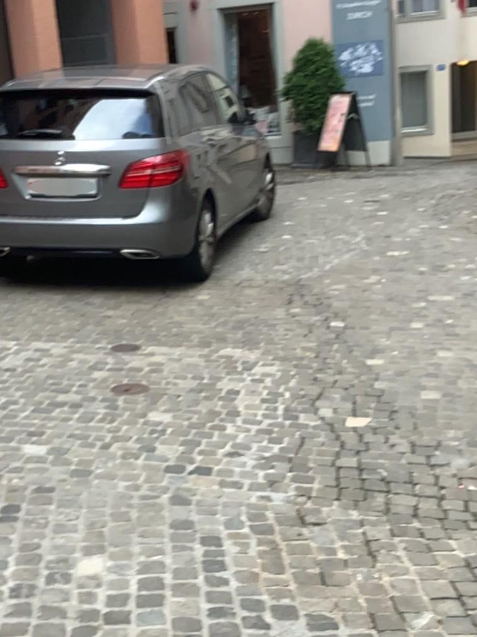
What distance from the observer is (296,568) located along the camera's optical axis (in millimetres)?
3396

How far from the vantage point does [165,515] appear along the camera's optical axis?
149 inches

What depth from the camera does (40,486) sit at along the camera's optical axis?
402cm

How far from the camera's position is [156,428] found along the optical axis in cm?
465

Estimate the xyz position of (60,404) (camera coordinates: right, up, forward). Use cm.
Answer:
(-86, -42, 496)

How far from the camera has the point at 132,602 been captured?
10.3ft

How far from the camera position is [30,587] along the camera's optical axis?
3.22 meters

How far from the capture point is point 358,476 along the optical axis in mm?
4158

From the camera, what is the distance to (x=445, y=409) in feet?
16.0

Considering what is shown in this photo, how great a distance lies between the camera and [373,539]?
3622mm
